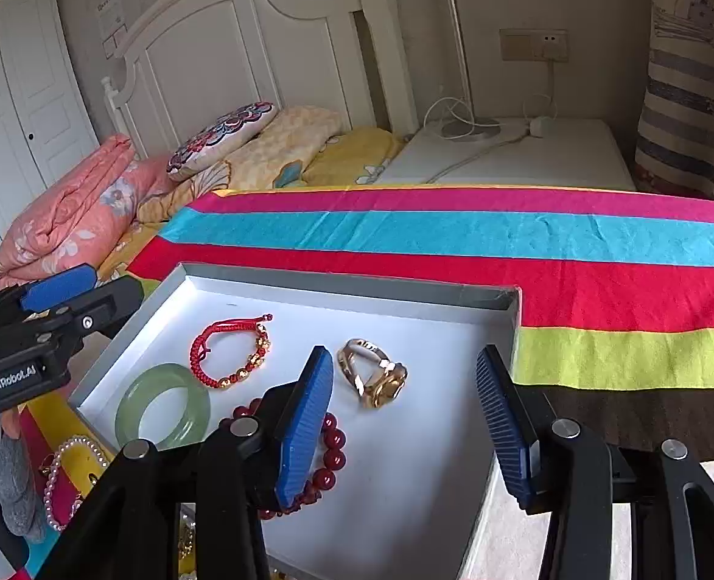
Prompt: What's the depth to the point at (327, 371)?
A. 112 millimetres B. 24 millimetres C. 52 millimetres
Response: A. 112 millimetres

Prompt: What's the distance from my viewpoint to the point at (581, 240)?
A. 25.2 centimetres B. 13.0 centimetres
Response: A. 25.2 centimetres

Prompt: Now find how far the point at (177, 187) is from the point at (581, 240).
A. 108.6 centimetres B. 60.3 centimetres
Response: A. 108.6 centimetres

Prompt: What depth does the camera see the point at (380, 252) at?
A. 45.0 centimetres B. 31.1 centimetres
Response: B. 31.1 centimetres

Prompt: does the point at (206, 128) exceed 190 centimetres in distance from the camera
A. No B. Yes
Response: A. No

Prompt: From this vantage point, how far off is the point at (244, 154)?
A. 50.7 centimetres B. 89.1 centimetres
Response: B. 89.1 centimetres

